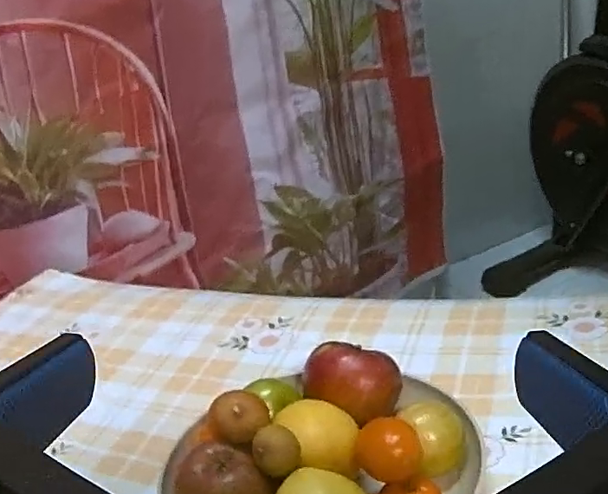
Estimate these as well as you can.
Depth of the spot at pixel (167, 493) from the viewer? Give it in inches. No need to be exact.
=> 15 inches
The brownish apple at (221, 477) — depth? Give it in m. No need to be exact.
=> 0.33 metres
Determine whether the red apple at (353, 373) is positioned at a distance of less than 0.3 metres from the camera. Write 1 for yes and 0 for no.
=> 0
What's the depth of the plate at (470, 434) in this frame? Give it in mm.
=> 376 millimetres
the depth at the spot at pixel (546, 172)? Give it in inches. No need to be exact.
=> 60 inches
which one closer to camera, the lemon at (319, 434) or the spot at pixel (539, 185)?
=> the lemon at (319, 434)
